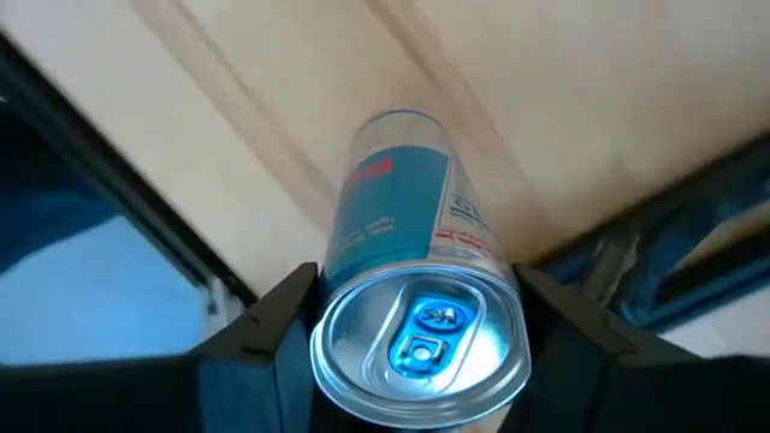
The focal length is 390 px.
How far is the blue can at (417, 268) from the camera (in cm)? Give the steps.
Actual size ≈ 4.0 cm
Edges: (322, 277), (499, 261)
Apparent size = √((499 - 322)² + (277 - 261)²) = 178 px
Depth = focal length × actual size / apparent size = 390 × 4.0 / 178 = 8.8 cm
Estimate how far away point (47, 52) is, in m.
0.225
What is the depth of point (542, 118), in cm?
20.7
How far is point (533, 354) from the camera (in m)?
0.087
